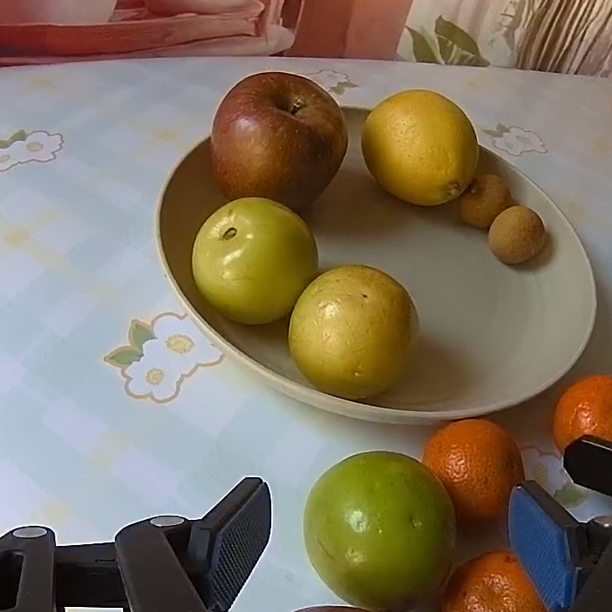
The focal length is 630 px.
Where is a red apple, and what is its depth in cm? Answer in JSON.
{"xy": [279, 138], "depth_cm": 24.3}
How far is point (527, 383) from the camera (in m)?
0.236
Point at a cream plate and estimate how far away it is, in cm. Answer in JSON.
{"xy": [568, 314], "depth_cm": 27.2}
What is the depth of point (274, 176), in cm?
24.8
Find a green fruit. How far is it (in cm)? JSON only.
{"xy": [379, 532], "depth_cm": 16.3}
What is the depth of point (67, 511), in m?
0.180
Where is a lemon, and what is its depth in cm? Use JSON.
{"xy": [419, 146], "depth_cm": 28.0}
